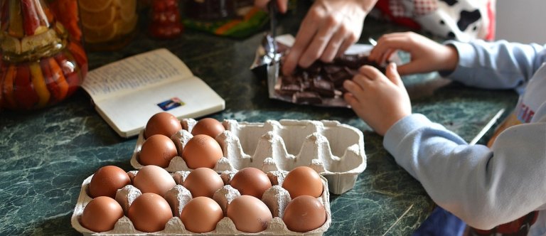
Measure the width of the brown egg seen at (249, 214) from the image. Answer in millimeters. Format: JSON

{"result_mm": 43}

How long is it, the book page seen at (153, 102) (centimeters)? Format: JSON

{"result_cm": 14.3}

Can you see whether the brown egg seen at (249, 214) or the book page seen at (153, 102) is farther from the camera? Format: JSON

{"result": "book page"}

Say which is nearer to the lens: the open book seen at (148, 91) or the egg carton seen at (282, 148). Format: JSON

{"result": "egg carton"}

